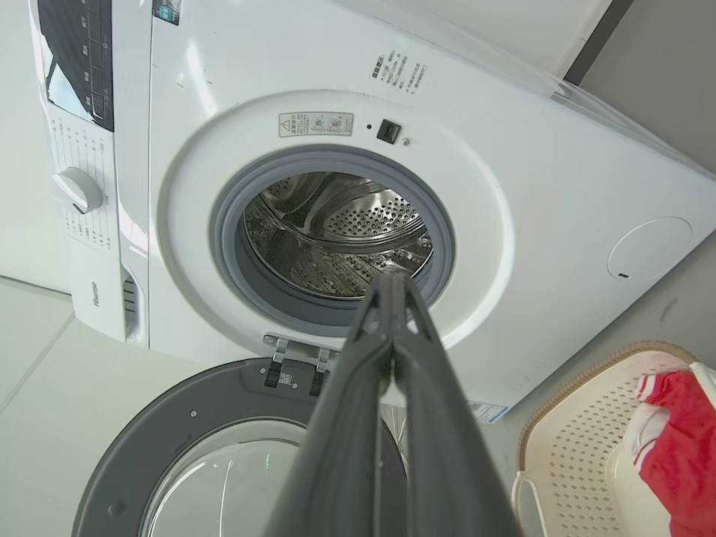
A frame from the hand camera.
### which is nearer, point column 542, row 43 or point column 102, row 204
(A) point column 102, row 204
(B) point column 542, row 43
(A)

### Give me the direct distance from point column 43, row 231 to point column 92, row 120.
(A) 369cm
(B) 166cm
(C) 247cm
(D) 111cm
(D)

### Say the depth of point column 611, row 271.
(A) 117cm
(B) 33cm
(C) 50cm
(D) 76cm
(C)

### I'm trying to tell which is farther from the camera, point column 43, row 231 or point column 92, row 120.
(A) point column 92, row 120
(B) point column 43, row 231
(B)

### Next: point column 457, row 157 or point column 446, row 258, which is closer to the camera?
(A) point column 446, row 258
(B) point column 457, row 157
(B)

### What is the direct line distance between point column 446, row 258 and point column 542, row 43?
(A) 95cm
(B) 65cm
(B)

